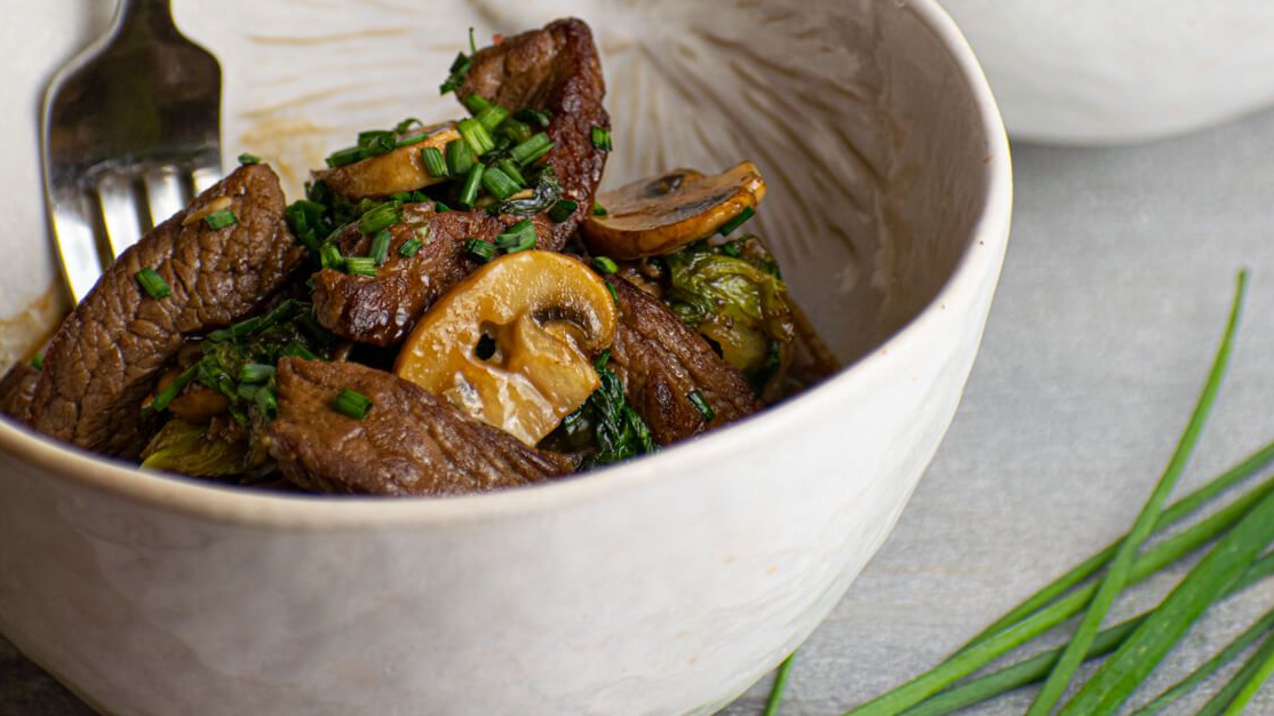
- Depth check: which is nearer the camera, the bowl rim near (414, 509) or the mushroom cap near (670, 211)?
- The bowl rim.
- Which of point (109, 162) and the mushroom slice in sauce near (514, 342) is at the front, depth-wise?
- The mushroom slice in sauce near (514, 342).
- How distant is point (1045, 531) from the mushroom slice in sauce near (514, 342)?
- Roughly 9.8 cm.
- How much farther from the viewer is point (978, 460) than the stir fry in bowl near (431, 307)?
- Roughly 5.7 cm.
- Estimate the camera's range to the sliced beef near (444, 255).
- Roughly 31.9 cm.
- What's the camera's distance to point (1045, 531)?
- Roughly 36.1 cm.
